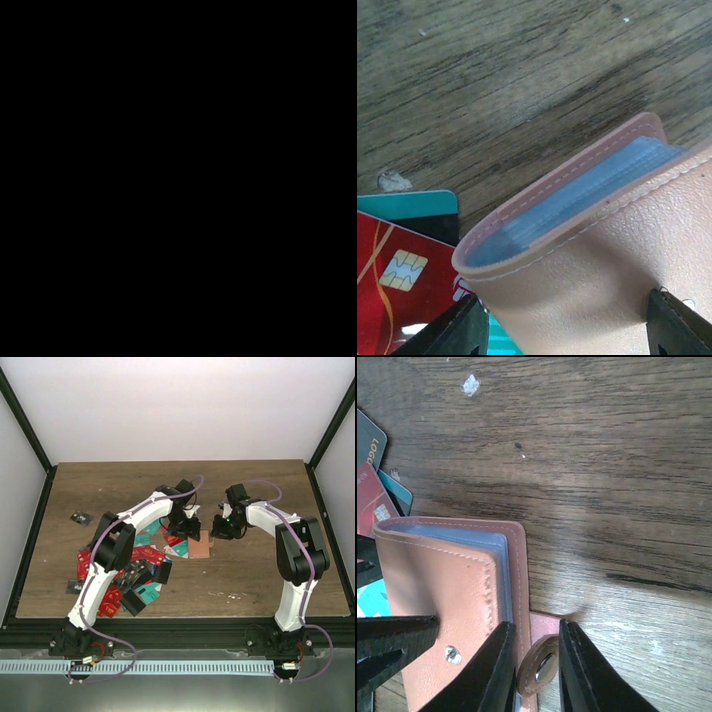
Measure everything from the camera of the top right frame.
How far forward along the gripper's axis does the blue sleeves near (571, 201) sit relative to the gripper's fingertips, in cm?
0.6 cm
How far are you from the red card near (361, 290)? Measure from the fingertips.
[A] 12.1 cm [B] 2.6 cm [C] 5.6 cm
C
